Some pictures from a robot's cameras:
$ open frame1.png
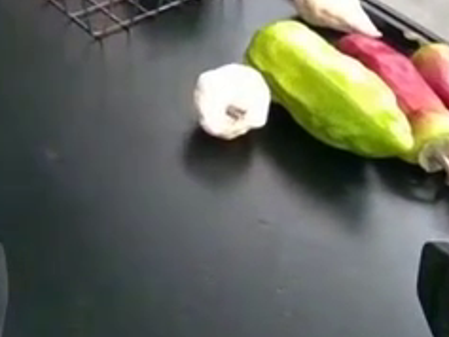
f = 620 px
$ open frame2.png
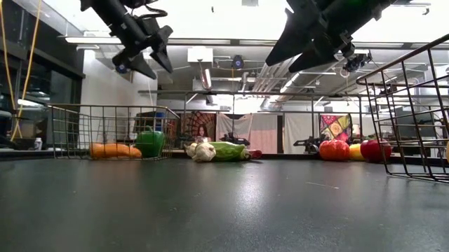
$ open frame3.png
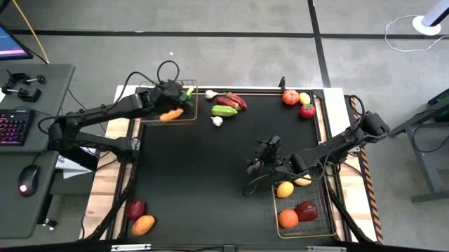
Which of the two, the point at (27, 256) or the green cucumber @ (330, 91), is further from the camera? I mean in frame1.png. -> the green cucumber @ (330, 91)
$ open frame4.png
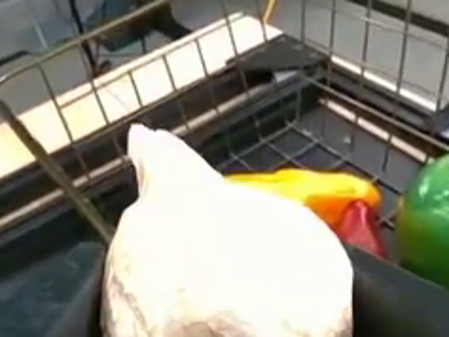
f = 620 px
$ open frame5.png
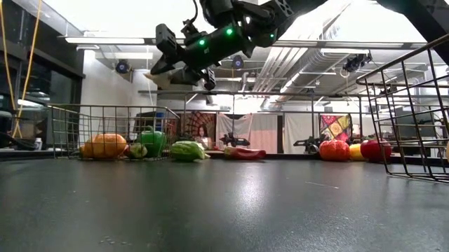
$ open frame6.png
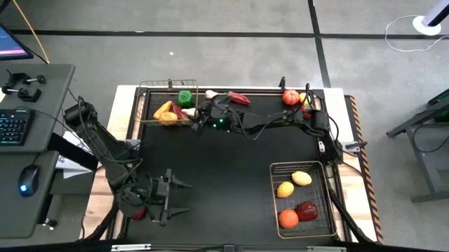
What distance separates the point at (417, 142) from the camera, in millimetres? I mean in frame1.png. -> about 379 mm
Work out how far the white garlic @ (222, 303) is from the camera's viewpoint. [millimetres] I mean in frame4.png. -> about 85 mm
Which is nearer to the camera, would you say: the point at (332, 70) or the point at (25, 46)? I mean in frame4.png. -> the point at (332, 70)
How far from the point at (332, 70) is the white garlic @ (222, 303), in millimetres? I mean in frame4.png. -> about 411 mm
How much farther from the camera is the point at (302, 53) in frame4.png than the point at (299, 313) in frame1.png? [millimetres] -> 188 mm
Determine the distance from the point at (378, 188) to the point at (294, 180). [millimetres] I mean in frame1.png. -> about 51 mm
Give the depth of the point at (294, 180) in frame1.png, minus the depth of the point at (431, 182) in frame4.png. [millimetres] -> 92 mm
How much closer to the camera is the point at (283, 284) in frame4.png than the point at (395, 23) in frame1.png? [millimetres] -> 395 mm
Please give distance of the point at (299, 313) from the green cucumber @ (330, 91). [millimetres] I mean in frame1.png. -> about 134 mm
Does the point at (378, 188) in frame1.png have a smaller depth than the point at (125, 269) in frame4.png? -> no
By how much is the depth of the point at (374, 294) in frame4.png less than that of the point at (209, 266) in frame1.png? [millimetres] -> 229 mm
